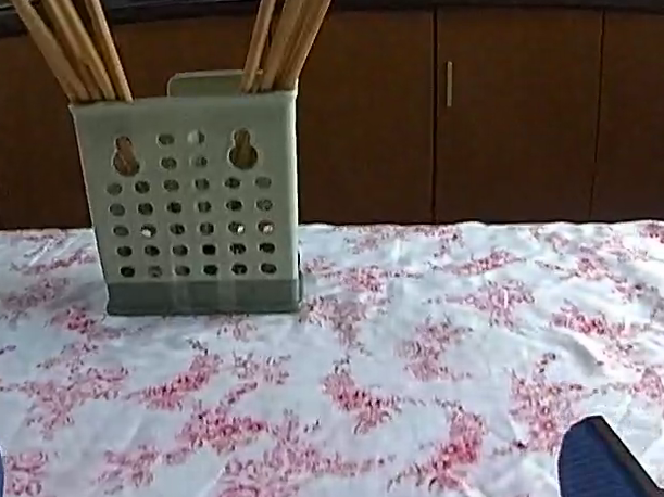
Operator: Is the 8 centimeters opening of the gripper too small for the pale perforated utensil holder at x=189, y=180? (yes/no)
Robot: Yes.
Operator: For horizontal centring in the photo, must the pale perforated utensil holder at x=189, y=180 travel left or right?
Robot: Right.
